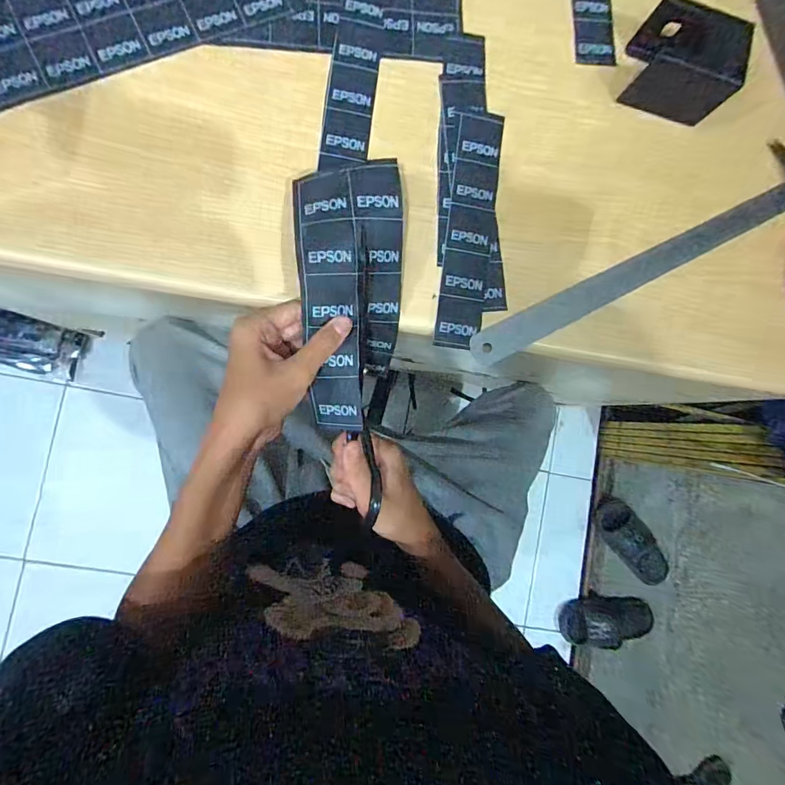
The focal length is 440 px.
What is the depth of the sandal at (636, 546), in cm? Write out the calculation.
Endpoints: (598, 501), (666, 578)
Physical size ≈ 26.8 cm
Size in the image = sqrt((666 - 598)^2 + (578 - 501)^2) = 103 px
Depth = focal length * physical size / size in the image = 440 * 26.8 / 103 = 114.5 cm
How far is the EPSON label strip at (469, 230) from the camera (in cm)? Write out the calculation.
Endpoints: (484, 113), (458, 348)
Physical size ≈ 20.3 cm
Size in the image = sqrt((484 - 458)^2 + (348 - 113)^2) = 236 px
Depth = focal length * physical size / size in the image = 440 * 20.3 / 236 = 37.8 cm
